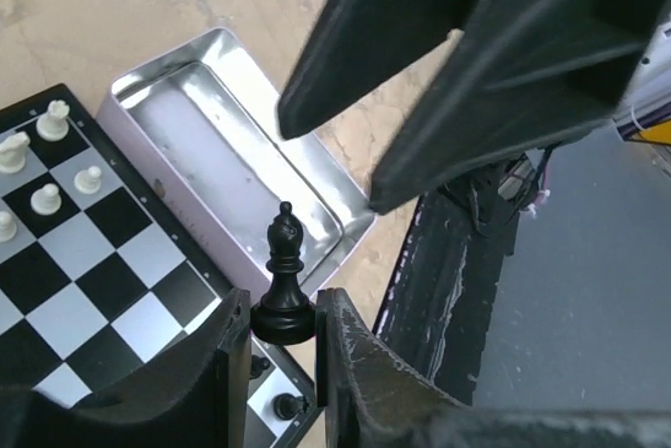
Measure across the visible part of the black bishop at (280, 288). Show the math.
True size ~ 3.4 cm
Endpoints: (275, 217), (284, 345)
Size in pixels = sqrt((284 - 275)**2 + (345 - 217)**2) = 128 px
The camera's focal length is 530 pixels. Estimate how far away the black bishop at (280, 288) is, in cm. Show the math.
Distance from the camera = focal length * true size / size in pixels = 530 * 3.4 / 128 = 14.1 cm
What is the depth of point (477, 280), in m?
0.513
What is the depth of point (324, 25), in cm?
13.5
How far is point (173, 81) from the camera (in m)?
0.405
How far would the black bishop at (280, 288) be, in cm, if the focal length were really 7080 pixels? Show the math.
Distance from the camera = focal length * true size / size in pixels = 7080 * 3.4 / 128 = 188.1 cm
